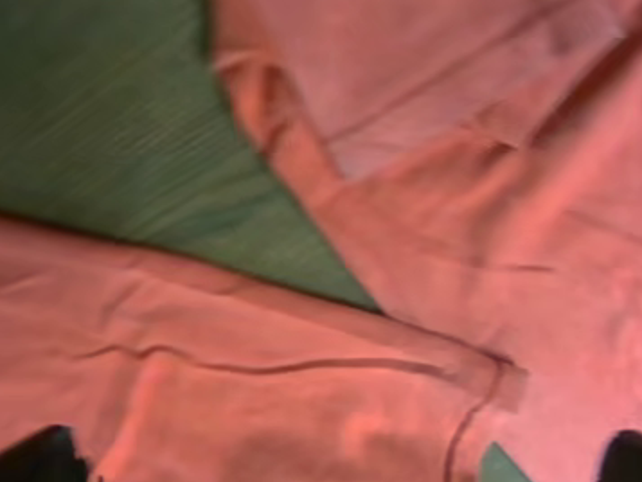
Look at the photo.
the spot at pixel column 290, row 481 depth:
0.25 m
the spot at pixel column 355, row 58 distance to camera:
0.21 m
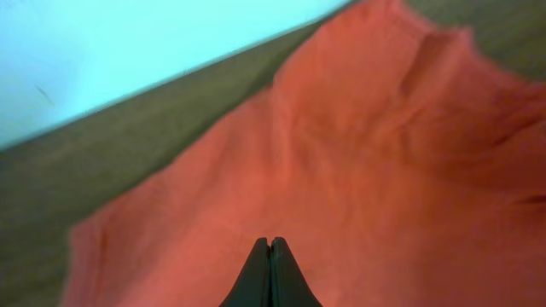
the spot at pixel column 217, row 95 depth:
0.22 m
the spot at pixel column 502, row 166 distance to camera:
0.20 m
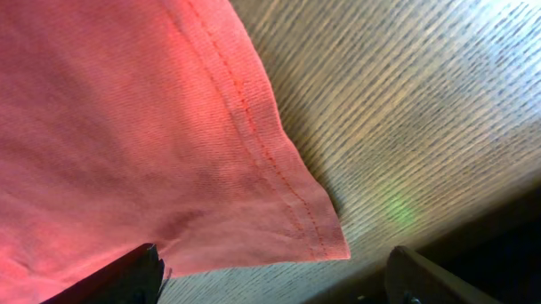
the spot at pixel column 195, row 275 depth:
0.15 m
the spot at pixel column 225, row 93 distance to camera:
0.08 m
